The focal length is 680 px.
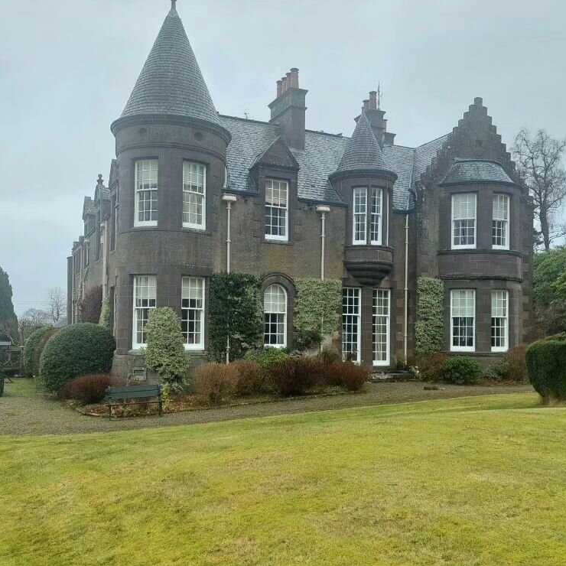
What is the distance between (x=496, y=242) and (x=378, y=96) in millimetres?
8254

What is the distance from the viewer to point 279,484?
763cm

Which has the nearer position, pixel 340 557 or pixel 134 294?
pixel 340 557

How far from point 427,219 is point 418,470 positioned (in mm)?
17829

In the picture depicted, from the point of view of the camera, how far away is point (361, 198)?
921 inches

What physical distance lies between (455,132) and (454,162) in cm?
121

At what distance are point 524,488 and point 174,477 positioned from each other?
13.1 ft

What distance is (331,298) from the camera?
23.0 m

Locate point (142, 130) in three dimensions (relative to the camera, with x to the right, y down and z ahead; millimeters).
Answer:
(-4002, -4352, 19172)

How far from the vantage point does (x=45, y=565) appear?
6.27m

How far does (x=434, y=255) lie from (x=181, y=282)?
9918 mm

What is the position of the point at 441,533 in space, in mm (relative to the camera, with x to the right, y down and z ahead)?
(1394, 2190, 6076)

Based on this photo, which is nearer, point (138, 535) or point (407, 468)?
point (138, 535)

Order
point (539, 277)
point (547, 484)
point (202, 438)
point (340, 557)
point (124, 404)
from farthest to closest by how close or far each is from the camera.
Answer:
point (539, 277)
point (124, 404)
point (202, 438)
point (547, 484)
point (340, 557)

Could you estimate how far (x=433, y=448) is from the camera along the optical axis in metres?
8.93

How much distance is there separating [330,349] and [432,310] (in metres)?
4.53

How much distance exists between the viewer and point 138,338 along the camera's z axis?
1946 cm

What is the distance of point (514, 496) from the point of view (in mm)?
6892

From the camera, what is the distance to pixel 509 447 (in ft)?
29.0

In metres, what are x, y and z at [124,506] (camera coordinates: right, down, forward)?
(-1.69, 2.38, 7.49)

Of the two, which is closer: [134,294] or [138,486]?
[138,486]

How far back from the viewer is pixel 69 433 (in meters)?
13.3

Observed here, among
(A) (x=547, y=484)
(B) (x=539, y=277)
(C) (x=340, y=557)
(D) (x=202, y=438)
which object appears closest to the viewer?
(C) (x=340, y=557)
